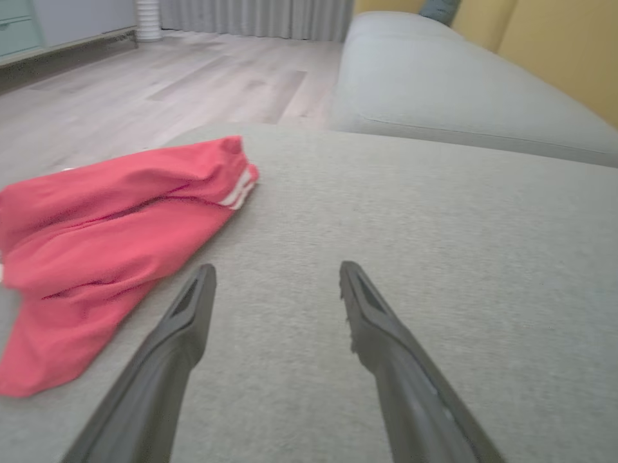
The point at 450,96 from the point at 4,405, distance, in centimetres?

75.2 centimetres

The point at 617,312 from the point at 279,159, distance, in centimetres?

29.4 centimetres

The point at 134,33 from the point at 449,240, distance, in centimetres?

325.4 centimetres

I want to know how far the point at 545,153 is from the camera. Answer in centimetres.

58.3 centimetres

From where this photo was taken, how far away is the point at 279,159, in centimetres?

34.2 centimetres

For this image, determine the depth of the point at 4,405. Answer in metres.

0.138 metres

